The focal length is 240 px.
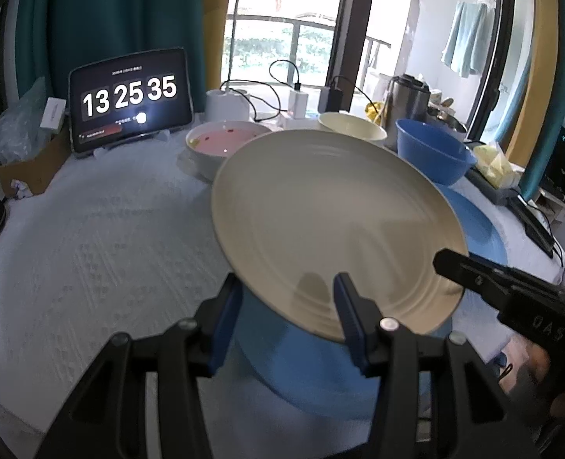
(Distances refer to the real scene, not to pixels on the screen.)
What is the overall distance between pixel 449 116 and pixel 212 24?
55.7cm

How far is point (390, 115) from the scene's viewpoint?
0.418 meters

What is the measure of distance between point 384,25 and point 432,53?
1.969 feet

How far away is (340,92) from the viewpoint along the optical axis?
0.447 metres

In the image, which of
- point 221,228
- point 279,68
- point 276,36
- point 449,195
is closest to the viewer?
point 221,228

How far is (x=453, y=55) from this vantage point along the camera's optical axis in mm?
1125

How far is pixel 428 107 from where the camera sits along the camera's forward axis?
0.426 meters

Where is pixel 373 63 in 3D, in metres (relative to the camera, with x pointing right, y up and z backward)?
(0.910, 1.651, -1.838)

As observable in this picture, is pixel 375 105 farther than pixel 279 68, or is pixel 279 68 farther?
pixel 279 68

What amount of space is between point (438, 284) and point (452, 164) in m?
0.249

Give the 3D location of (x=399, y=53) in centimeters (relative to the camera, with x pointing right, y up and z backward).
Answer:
(111.6, 166.6, -161.6)

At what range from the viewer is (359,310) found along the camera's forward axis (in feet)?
0.286

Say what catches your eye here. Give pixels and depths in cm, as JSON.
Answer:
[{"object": "blue plate", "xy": [311, 377], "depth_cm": 14.1}, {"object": "cream plate", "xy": [327, 218], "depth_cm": 17.7}, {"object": "tablet clock", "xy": [130, 99], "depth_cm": 32.2}]

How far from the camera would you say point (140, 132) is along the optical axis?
13.83 inches

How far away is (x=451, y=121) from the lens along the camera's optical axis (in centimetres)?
41.2

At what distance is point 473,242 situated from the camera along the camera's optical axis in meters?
0.266

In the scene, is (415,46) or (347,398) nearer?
(347,398)

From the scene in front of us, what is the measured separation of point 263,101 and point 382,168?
38.7 centimetres
